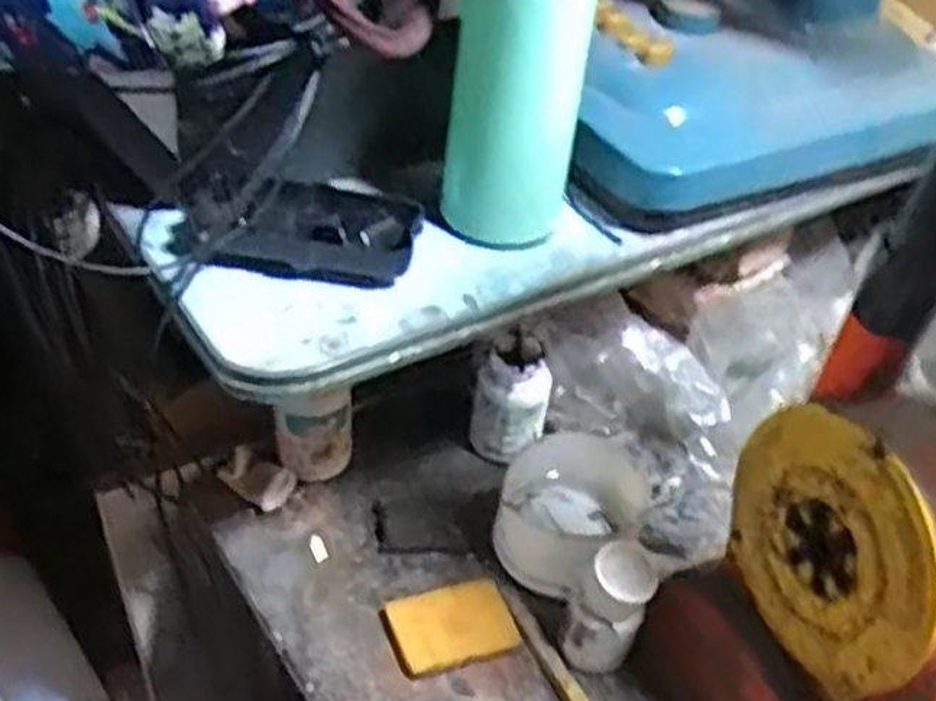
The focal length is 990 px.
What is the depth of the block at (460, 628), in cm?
59.3
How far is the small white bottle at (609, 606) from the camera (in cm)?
57.1
